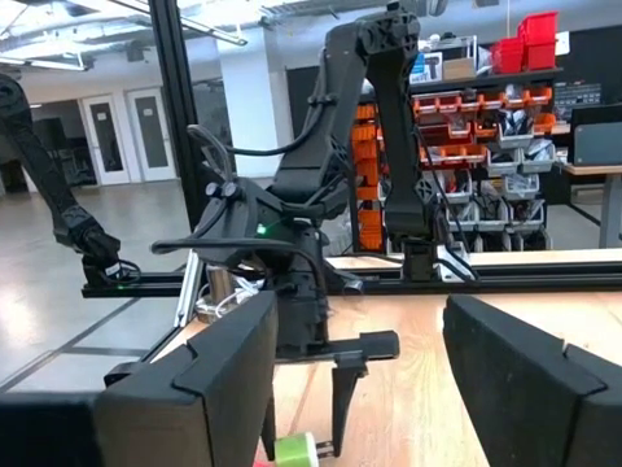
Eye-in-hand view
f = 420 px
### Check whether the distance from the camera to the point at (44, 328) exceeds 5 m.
No

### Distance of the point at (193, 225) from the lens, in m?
0.70 m

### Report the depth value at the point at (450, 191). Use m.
2.23 m

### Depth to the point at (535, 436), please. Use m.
0.07 m

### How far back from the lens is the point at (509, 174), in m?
2.06 m

